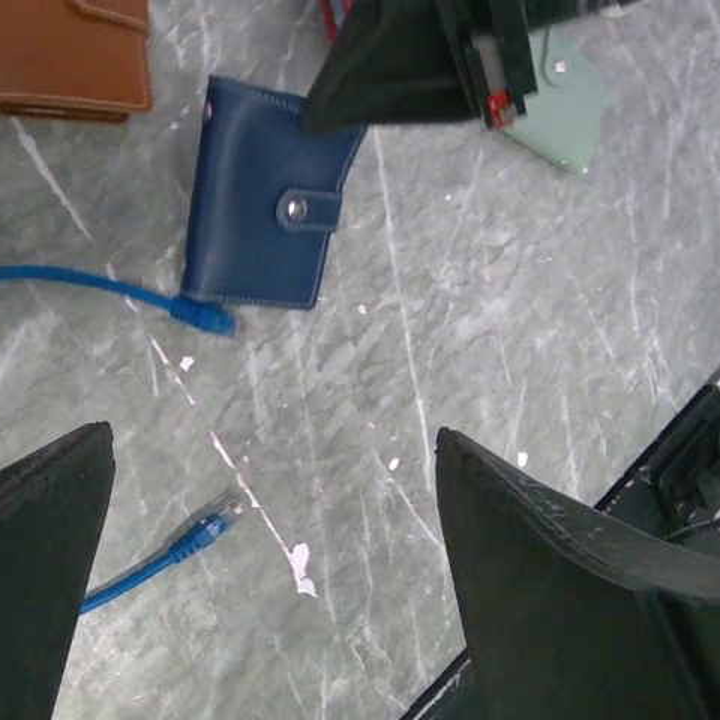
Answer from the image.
<question>how far sideways is the green wallet from the tool tip</question>
<answer>Right 179 mm</answer>
<question>Say whether the card holder at (270, 171) is less than 80 mm from the pincer tips. (Y/N)</question>
<answer>N</answer>
<question>remaining fingertip advance to the green wallet?</question>
<answer>321 mm</answer>
